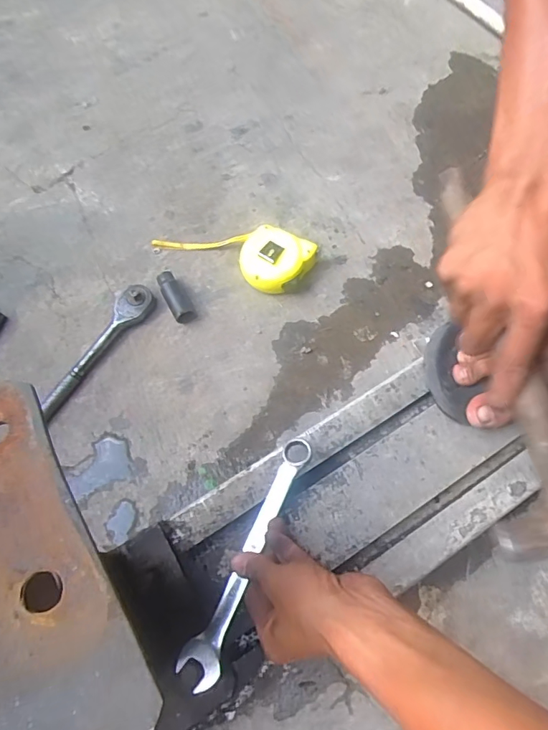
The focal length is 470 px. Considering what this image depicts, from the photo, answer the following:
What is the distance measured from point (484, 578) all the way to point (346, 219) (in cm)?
43.1

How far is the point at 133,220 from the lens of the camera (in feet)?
1.946

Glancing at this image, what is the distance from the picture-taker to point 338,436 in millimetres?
439

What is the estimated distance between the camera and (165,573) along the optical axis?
0.389 metres

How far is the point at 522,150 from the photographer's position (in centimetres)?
30.2

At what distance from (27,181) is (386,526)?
0.589 meters

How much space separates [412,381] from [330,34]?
1.981ft

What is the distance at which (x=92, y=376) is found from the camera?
51.1 centimetres

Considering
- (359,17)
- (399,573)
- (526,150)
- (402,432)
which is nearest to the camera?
(526,150)

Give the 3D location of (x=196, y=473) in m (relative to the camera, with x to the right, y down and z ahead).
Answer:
(-0.079, 0.110, 0.477)

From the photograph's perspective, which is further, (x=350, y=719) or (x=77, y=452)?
(x=77, y=452)

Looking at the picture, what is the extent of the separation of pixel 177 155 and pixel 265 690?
0.608 metres

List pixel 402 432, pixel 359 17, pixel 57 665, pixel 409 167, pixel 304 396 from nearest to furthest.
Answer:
pixel 57 665 < pixel 402 432 < pixel 304 396 < pixel 409 167 < pixel 359 17

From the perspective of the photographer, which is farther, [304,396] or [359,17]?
[359,17]

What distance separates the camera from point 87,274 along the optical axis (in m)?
0.560

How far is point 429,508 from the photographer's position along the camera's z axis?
1.402ft

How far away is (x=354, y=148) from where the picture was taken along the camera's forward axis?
649mm

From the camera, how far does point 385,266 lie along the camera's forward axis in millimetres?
576

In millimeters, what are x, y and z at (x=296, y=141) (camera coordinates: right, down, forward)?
(31, -307, 650)

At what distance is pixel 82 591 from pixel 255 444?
31.6 cm

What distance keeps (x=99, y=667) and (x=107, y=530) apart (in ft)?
0.998

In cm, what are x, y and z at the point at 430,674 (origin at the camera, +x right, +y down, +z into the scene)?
(7.7, 15.2, 23.2)

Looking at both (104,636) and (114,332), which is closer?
(104,636)
